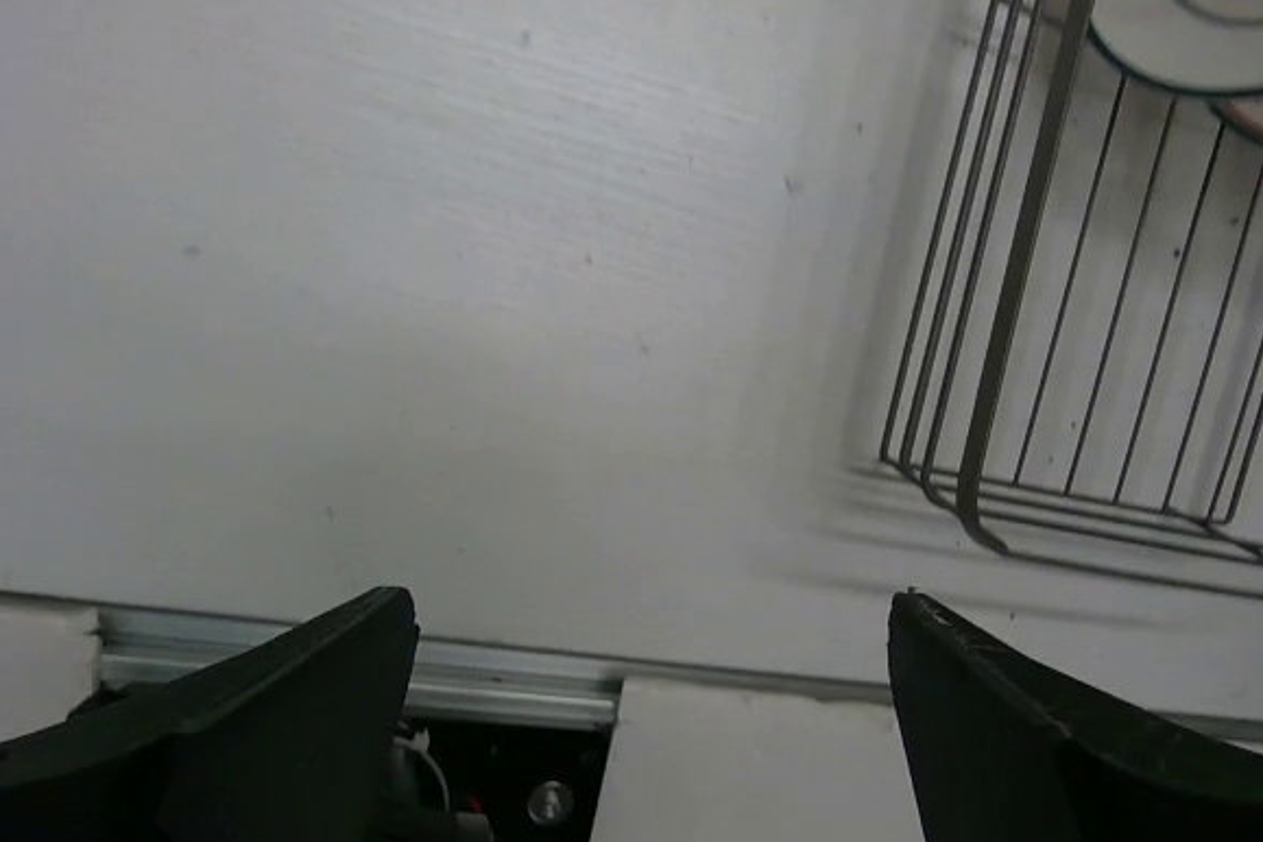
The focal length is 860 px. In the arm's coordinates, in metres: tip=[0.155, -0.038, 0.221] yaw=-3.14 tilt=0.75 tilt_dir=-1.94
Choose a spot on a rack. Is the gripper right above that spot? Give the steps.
Rack: pixel (1161, 409)
Going straight down, the gripper lands at: (503, 456)
Error right in the image ≈ 0.332 m
Error up in the image ≈ 0.013 m
Image right, in the arm's axes = (cos(yaw), sin(yaw)) = (cos(-3.14), sin(-3.14)) = (-1.000, -0.002)
Image up, in the arm's axes = (-sin(yaw), cos(yaw)) = (0.002, -1.000)
Move = error right · image right + error up · image up = 0.332 · (-1.000, -0.002) + 0.013 · (0.002, -1.000) = (-0.332, -0.014) m
New position = tip + move = (0.155, -0.038) + (-0.332, -0.014) = (-0.177, -0.052) m
Distance to move = √((-0.332)² + (-0.014)²) = 0.332 m
Lined up (within 0.02 m)? 0.332 ≥ 0.02, so no
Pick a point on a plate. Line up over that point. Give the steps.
Plate: pixel (1189, 53)
Going straight down, the gripper lands at: (503, 456)
Error right in the image ≈ 0.254 m
Error up in the image ≈ 0.155 m
Image right, in the arm's axes = (cos(yaw), sin(yaw)) = (cos(-3.14), sin(-3.14)) = (-1.000, -0.002)
Image up, in the arm's axes = (-sin(yaw), cos(yaw)) = (0.002, -1.000)
Move = error right · image right + error up · image up = 0.254 · (-1.000, -0.002) + 0.155 · (0.002, -1.000) = (-0.254, -0.156) m
New position = tip + move = (0.155, -0.038) + (-0.254, -0.156) = (-0.099, -0.194) m
Distance to move = √((-0.254)² + (-0.156)²) = 0.298 m
Lined up before the move (within 0.02 m)? 0.298 ≥ 0.02, so no
